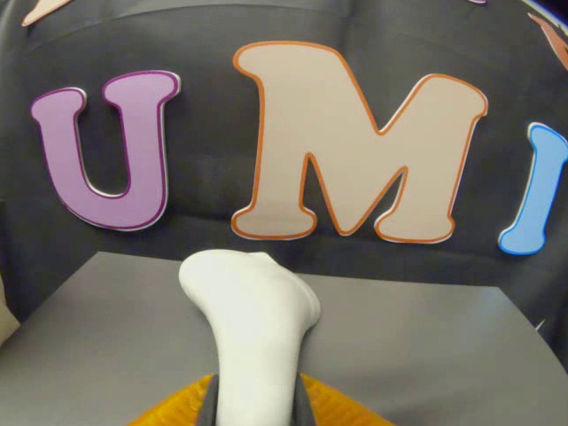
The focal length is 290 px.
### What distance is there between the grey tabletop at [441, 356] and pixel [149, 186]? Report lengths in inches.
17.8 inches

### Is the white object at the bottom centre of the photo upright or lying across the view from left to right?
Upright

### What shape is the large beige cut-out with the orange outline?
It is shaped like a capital letter M.

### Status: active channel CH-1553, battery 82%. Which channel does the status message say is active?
CH-1553

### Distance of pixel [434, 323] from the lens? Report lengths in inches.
9.3 inches

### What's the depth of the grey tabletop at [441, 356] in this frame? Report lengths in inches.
7.6 inches

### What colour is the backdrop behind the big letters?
Black or dark grey

